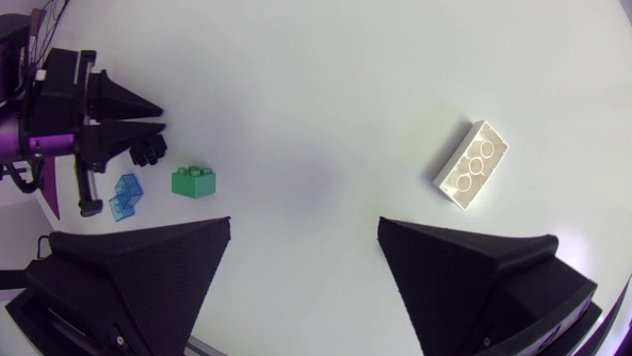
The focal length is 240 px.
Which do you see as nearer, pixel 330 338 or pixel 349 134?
pixel 349 134

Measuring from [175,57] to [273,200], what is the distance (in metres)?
0.192

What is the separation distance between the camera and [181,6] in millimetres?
201

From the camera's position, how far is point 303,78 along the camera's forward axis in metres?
0.189

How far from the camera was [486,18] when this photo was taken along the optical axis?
14.5 cm

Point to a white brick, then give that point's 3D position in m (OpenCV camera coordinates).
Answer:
[471,165], at (0.116, -0.007, 0.154)

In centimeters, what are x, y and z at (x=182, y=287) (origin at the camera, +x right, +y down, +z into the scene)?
(-4.5, 3.8, 6.8)

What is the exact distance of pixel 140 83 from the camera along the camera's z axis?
227 mm

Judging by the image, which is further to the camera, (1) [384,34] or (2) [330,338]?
(2) [330,338]

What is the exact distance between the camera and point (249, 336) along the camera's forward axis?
247 mm

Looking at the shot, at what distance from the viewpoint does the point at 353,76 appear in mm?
181

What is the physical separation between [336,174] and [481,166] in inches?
4.61

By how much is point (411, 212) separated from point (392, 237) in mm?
100

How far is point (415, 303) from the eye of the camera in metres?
0.079

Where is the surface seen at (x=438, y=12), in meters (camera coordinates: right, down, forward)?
(0.110, -0.142, 0.156)

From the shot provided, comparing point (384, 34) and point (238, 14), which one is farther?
point (238, 14)

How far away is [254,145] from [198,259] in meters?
0.140

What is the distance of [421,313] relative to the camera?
0.241ft
